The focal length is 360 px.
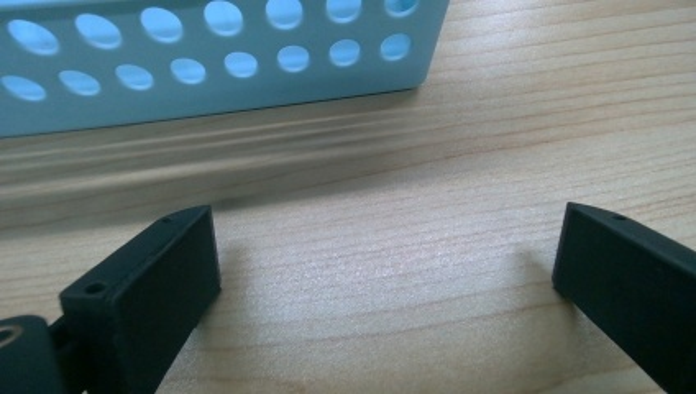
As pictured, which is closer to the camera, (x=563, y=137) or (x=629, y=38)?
(x=563, y=137)

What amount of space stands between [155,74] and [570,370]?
0.14m

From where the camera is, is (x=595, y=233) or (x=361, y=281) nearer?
(x=595, y=233)

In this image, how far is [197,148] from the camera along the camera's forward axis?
0.383 ft

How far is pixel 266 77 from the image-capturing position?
10.9 cm

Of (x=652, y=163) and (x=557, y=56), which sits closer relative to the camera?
(x=652, y=163)

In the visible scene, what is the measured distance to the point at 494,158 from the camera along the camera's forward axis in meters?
0.12

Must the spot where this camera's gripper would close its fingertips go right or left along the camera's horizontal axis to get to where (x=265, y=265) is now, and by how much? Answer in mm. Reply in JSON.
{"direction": "left", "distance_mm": 34}

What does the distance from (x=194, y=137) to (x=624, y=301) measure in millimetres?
121

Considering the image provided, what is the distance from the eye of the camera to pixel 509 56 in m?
0.14

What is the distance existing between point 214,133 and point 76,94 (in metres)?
0.04

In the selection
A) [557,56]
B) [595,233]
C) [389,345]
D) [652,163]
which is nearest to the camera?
[595,233]

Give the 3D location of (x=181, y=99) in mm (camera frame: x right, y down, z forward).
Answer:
(-52, -31, 112)

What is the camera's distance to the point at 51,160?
11.5cm

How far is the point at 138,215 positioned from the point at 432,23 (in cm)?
10.3

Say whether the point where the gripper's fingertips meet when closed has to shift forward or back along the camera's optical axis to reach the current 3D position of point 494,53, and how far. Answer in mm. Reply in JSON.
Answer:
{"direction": "forward", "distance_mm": 23}

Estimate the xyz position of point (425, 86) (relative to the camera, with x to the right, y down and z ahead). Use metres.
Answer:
(0.029, -0.040, 0.128)

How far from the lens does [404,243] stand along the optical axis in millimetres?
102

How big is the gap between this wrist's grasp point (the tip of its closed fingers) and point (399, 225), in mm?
10

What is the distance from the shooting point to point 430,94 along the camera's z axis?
0.13 meters

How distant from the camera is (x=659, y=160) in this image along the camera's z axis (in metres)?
0.11

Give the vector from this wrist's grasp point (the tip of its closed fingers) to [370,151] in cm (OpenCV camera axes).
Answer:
(-0.3, -2.1, 0.3)

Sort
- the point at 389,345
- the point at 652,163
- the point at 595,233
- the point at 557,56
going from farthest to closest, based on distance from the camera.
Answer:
the point at 557,56 → the point at 652,163 → the point at 389,345 → the point at 595,233

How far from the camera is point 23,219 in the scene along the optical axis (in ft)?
0.35

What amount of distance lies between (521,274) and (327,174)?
0.06m

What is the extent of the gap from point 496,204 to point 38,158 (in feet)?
0.48

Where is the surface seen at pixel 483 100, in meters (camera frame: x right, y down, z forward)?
(0.048, -0.034, 0.125)
